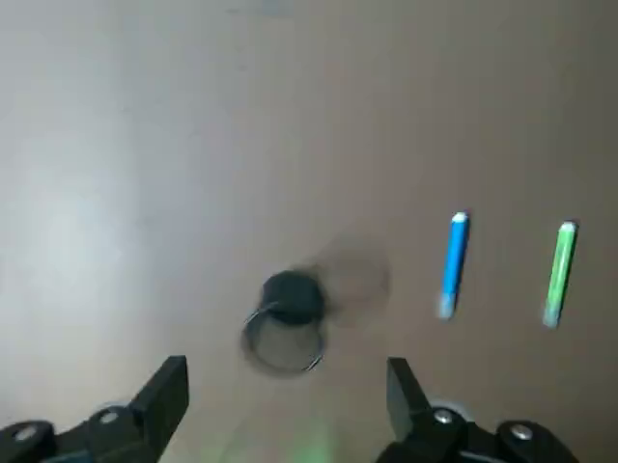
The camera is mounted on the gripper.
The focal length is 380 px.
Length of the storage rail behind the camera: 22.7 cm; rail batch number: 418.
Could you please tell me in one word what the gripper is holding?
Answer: Nothing
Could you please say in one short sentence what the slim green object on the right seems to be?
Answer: It looks like a green marker or a similar drawing tool.
The green marker at (558, 274) — depth? In cm, please.
Answer: 43.2cm
What's the spatial distance between the blue marker at (452, 264) and the green marker at (558, 274)? In cm, please.
Answer: 12.4cm
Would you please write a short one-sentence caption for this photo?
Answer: An open gripper faces a plain surface with two slim colourful sticks and a dark object with a thin ring.
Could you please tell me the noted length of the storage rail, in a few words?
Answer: 22.7 cm
So is the point at (453, 285) further from the camera than 20cm, would you say? Yes or no?
Answer: Yes
